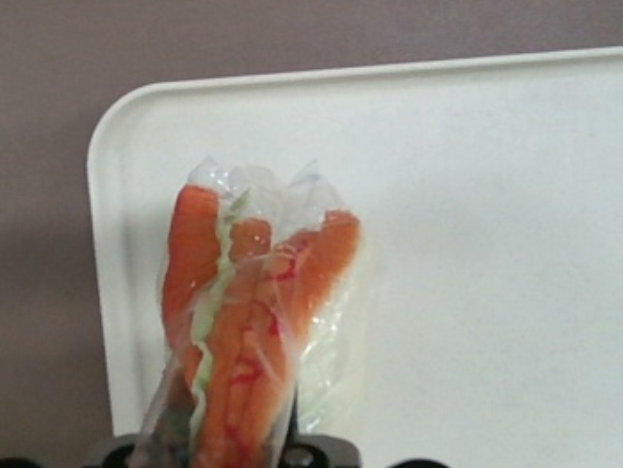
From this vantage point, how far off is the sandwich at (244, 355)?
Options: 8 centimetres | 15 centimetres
15 centimetres
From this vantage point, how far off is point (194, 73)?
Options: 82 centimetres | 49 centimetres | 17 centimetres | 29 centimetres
29 centimetres
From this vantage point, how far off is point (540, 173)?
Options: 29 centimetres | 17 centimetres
29 centimetres
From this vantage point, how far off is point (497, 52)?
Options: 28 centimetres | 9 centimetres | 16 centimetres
28 centimetres
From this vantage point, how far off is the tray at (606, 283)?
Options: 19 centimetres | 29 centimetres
29 centimetres
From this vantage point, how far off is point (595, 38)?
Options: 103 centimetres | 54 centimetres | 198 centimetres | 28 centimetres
28 centimetres
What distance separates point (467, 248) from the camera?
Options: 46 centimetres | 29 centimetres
29 centimetres
